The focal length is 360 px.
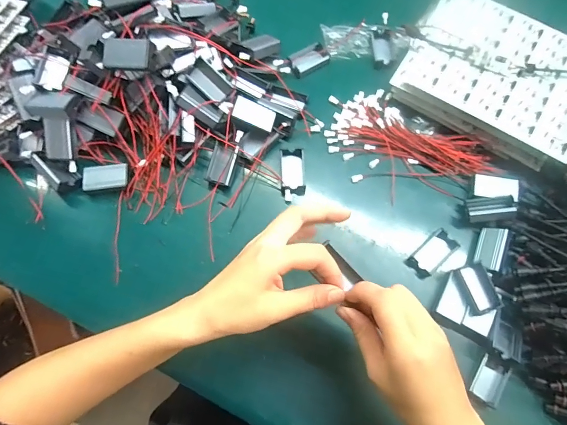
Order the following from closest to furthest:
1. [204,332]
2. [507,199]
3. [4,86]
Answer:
[204,332] → [507,199] → [4,86]

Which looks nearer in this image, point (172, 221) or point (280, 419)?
point (280, 419)

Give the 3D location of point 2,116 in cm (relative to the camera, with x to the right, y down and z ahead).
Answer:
(-34.1, -11.7, 45.6)

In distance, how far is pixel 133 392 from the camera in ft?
3.544

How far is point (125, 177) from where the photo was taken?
0.432 metres

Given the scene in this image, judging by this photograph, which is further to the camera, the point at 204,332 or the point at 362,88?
the point at 362,88

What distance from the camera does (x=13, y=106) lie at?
0.460 m

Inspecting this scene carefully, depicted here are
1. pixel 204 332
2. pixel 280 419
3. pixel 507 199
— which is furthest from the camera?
pixel 507 199

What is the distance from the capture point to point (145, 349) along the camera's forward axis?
0.293m

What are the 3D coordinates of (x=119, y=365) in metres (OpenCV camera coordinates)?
(-0.129, 0.120, 0.294)

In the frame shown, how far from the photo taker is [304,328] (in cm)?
40.2

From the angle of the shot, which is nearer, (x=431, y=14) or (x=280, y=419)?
(x=280, y=419)

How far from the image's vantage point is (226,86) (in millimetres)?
427

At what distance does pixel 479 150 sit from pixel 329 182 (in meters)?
0.188

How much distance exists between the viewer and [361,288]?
28.0 centimetres

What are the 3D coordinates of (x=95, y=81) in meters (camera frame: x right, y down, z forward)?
(-0.202, -0.141, 0.400)

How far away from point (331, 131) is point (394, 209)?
127 mm

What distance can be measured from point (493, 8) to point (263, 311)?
18.83 inches

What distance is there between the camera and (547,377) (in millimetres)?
353

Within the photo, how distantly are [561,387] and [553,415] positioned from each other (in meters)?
0.032

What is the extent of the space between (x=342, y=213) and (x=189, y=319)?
155mm

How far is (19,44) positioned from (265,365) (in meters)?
0.493

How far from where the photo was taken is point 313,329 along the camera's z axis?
1.309ft
